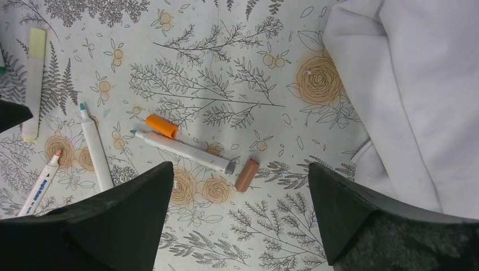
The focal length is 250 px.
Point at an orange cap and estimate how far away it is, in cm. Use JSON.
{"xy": [160, 126], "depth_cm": 23.6}
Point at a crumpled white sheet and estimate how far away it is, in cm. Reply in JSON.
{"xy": [418, 84], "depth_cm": 17.5}
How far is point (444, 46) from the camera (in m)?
0.168
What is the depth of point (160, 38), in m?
0.232
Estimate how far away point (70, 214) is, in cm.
7.2
